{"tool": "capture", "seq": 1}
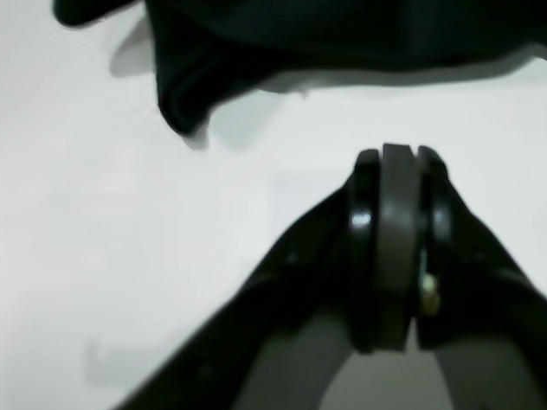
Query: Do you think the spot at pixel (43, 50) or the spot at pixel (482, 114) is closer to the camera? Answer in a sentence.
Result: The nearer one is the spot at pixel (482, 114).
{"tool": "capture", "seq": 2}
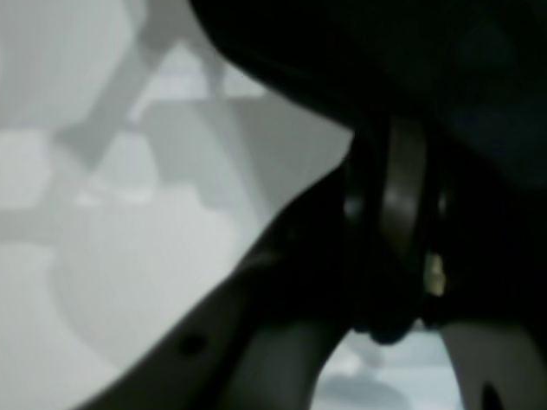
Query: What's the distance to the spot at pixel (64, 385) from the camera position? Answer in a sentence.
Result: I'd say 217 mm.
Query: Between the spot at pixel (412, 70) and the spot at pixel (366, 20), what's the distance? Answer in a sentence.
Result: It comes to 18 mm.
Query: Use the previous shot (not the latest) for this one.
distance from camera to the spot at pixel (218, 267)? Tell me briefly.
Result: 196 mm.
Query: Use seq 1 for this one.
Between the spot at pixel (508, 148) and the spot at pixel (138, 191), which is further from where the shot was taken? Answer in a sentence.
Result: The farther one is the spot at pixel (138, 191).
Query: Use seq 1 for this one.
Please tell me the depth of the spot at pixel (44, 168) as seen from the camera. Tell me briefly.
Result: Roughly 225 mm from the viewpoint.
